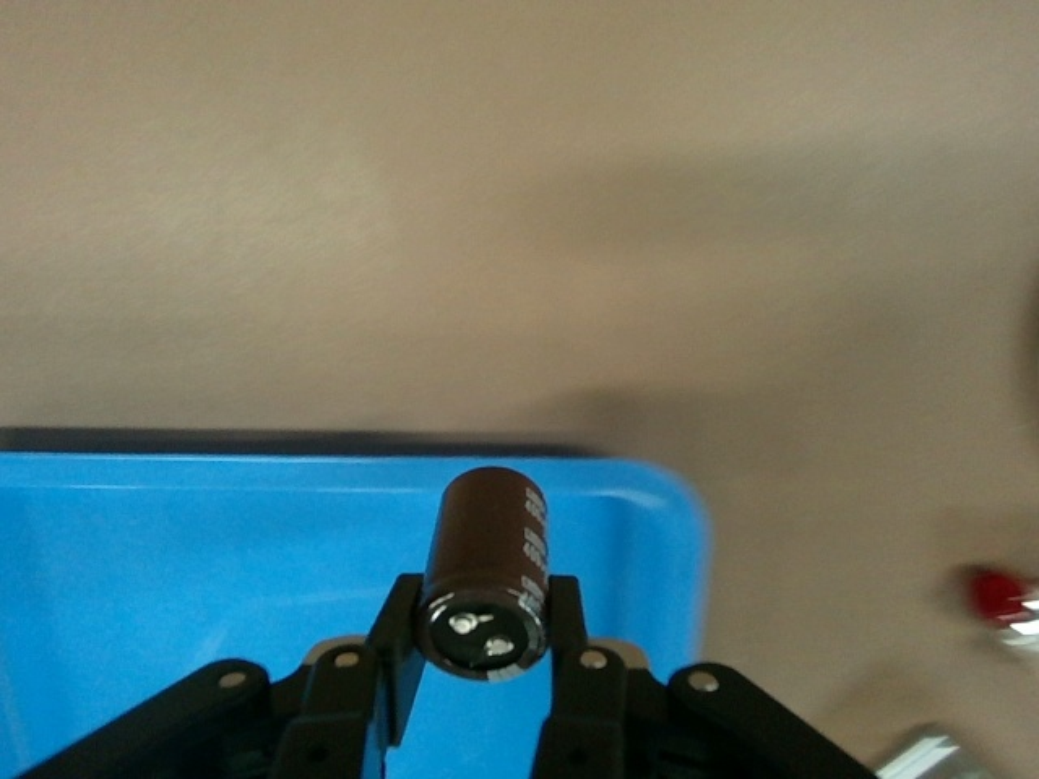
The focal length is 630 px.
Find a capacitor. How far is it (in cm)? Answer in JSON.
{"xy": [481, 617], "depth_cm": 13.4}
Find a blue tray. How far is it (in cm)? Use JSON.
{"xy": [150, 567], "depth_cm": 27.2}
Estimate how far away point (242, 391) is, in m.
0.252
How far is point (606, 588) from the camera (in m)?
0.279
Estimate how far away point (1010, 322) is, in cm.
25.1
